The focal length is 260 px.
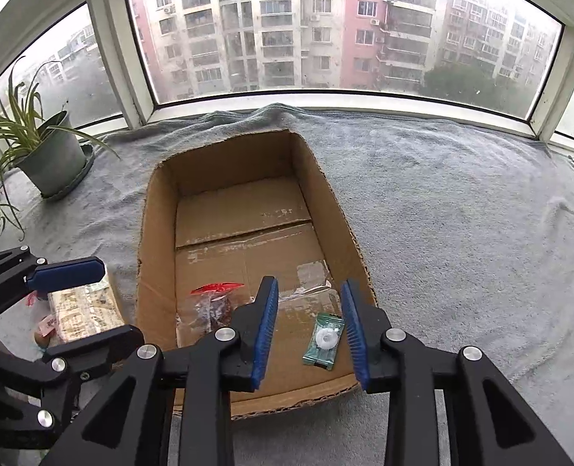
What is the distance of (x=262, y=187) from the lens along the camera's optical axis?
12.10 inches

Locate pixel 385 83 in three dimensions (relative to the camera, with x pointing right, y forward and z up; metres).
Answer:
(0.172, 0.385, 0.265)

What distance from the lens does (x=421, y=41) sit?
12.03 inches

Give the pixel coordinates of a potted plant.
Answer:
(52, 155)

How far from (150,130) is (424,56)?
0.512m

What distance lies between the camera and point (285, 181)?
30.9 cm

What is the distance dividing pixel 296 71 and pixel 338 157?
0.188m

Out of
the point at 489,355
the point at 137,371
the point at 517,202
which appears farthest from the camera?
the point at 517,202

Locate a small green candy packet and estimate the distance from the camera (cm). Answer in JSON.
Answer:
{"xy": [324, 342], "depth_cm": 19.6}

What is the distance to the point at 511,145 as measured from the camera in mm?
350

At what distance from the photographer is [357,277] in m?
0.187

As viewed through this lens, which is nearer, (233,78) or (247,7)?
(247,7)

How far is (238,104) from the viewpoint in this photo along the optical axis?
41.4cm

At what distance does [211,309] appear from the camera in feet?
0.634

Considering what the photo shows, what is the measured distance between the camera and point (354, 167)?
325 mm

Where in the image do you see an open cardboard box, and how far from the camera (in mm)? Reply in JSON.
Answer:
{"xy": [158, 214], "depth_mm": 245}

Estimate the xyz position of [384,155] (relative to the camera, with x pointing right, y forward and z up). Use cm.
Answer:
(13.6, 33.6, 10.8)

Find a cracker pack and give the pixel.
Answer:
(84, 312)

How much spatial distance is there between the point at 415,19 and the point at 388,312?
0.434 meters

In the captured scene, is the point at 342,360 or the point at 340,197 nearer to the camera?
the point at 342,360

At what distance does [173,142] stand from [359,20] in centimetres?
36.4
